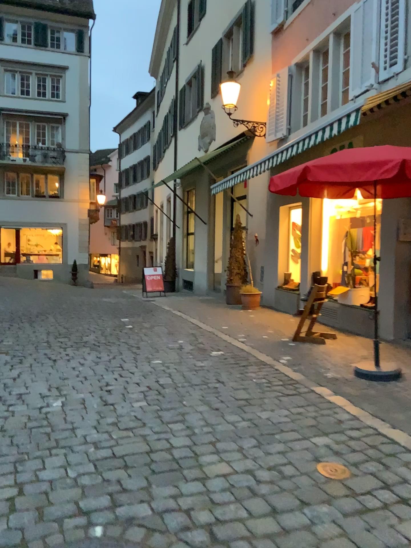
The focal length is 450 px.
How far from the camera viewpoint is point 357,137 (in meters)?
4.25

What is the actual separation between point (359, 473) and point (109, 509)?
4.61 ft

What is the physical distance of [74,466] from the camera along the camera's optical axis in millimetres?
2502

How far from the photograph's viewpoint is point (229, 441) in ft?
9.59

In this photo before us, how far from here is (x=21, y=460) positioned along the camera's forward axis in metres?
2.57

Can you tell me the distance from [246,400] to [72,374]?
5.61 feet

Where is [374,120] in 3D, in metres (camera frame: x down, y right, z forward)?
(-1.33, 1.52, 4.06)

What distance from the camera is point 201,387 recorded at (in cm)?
406

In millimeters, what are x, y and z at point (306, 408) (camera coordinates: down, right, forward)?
(1104, 796, 3557)

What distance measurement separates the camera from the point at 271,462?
8.70 ft

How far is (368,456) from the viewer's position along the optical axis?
2.79 meters

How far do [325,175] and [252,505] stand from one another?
2.60m

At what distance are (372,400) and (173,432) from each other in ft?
5.71

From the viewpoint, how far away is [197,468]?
2533mm

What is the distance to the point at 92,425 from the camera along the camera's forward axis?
3084 millimetres

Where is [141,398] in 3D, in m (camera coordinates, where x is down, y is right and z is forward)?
(1.07, -0.52, 3.72)
